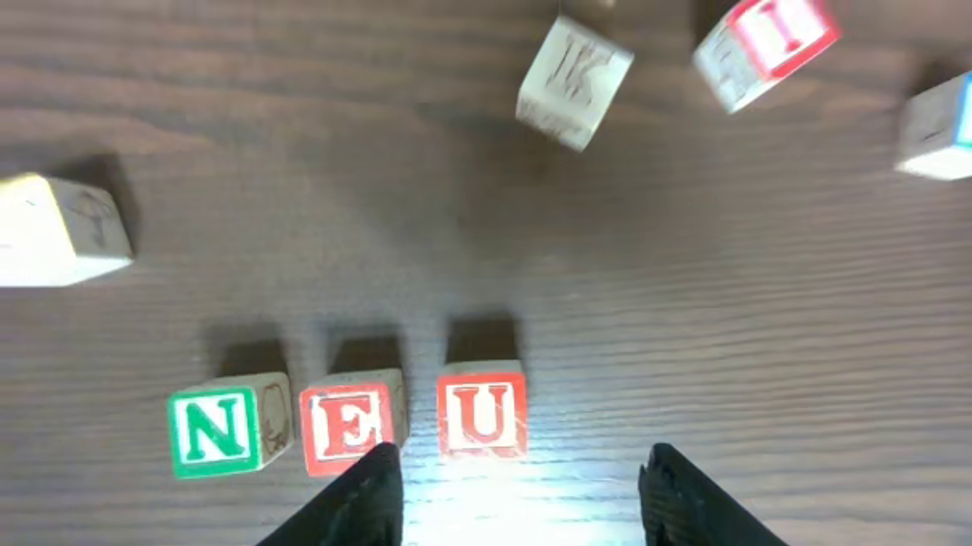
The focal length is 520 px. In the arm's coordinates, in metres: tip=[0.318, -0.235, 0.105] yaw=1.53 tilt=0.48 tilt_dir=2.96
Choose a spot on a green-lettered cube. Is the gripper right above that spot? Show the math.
Green-lettered cube: pixel (230, 416)
Going straight down, the gripper lands at: (496, 390)
Error right in the picture ≈ -0.091 m
Error up in the picture ≈ -0.009 m
Picture right, in the arm's axes = (cos(yaw), sin(yaw)) = (cos(1.53), sin(1.53)) = (0.041, 0.999)
Picture up, in the arm's axes = (-sin(yaw), cos(yaw)) = (-0.999, 0.041)
Move = error right × picture right + error up × picture up = -0.091 × (0.041, 0.999) + (-0.009) × (-0.999, 0.041) = (0.005, -0.091) m
Target = tip + move = (0.318, -0.235) + (0.005, -0.091) = (0.323, -0.326) m
Distance to move = √(0.005² + (-0.091)²) = 0.091 m
Lined up (within 0.02 m)? 0.091 ≥ 0.02, so no
